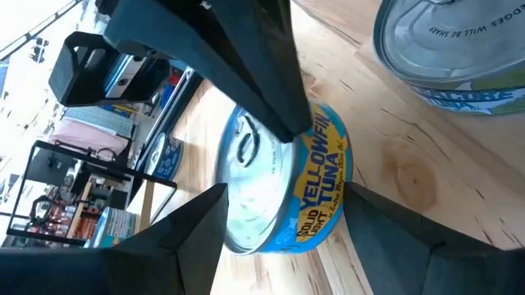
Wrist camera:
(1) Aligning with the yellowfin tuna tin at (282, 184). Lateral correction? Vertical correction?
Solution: Left: 0.1 inches, up: 0.5 inches
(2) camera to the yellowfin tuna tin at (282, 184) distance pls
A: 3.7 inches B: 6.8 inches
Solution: A
